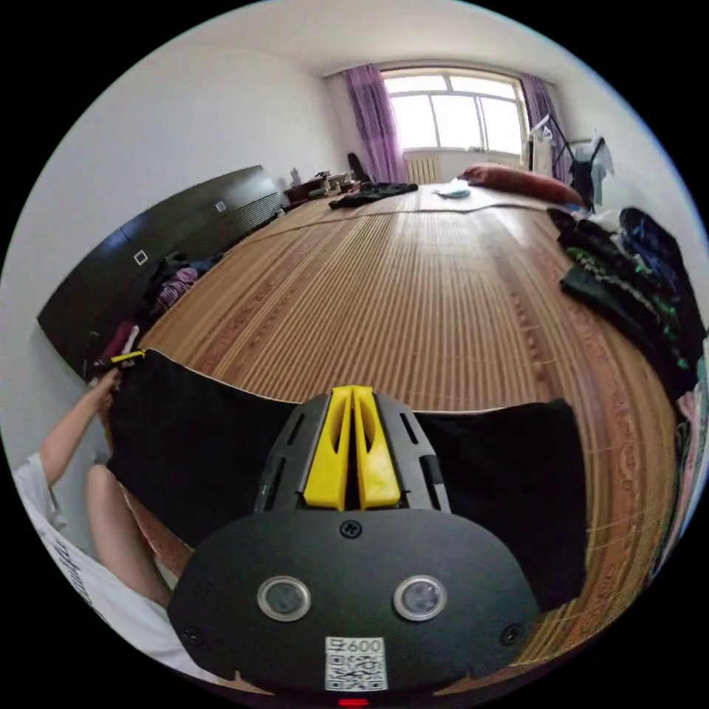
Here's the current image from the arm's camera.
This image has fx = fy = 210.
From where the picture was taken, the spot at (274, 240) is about 42 inches away.
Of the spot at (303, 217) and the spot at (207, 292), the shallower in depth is the spot at (207, 292).
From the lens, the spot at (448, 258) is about 20 inches away.
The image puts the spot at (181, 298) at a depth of 37 inches.
